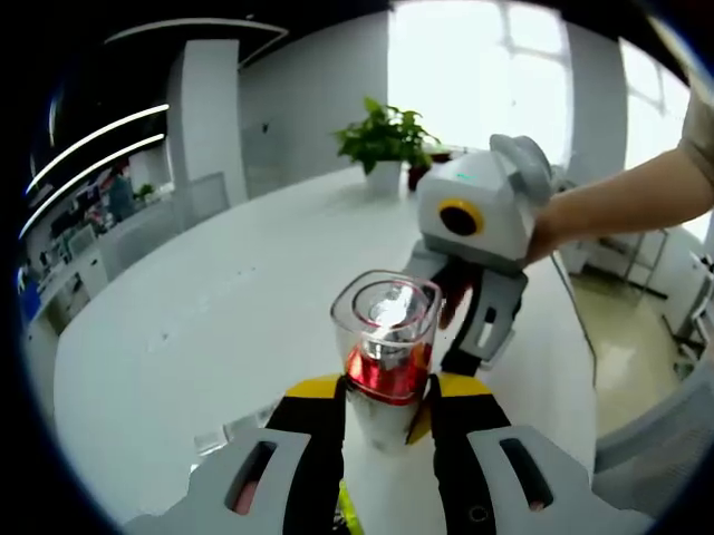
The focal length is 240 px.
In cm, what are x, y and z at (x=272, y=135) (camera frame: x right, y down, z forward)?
(-129.0, -168.1, 229.2)

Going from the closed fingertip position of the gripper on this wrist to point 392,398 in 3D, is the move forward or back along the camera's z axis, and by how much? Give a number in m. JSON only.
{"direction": "back", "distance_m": 0.034}

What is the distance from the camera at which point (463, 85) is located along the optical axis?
147.1 cm

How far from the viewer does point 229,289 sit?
0.37 m

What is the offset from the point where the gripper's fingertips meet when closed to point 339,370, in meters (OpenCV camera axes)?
(-0.041, 0.055, 0.119)

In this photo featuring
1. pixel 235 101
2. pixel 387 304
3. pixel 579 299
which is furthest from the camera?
pixel 235 101

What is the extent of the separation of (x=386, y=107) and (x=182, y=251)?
34.13 inches

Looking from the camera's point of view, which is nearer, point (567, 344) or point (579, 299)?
point (567, 344)

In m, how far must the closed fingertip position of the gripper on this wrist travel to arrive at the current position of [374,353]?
0.05

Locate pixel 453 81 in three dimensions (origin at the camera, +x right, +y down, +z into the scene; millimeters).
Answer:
(647, -1685, 1486)

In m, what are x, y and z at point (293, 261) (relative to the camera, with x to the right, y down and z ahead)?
(-0.168, -0.026, 0.444)

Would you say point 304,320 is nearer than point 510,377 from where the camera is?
No

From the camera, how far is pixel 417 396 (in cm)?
9.9

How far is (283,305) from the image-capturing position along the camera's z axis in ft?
1.10

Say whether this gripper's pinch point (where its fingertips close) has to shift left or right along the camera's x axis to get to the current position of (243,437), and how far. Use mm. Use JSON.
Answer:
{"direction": "left", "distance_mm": 40}

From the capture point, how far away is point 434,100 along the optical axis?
165.4 centimetres

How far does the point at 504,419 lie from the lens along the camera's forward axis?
61 millimetres

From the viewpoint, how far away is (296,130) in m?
2.21

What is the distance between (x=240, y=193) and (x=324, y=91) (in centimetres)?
146.8

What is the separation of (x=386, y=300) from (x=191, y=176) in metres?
2.56

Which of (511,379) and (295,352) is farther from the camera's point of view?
(295,352)

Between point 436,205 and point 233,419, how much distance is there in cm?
27.1

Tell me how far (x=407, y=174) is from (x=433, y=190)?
0.85 m

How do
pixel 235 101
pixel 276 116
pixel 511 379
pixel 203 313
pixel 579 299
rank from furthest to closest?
pixel 276 116 > pixel 235 101 > pixel 579 299 > pixel 203 313 > pixel 511 379

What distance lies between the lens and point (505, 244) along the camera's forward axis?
118mm

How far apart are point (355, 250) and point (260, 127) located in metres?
2.90

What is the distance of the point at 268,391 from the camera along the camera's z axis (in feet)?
0.70
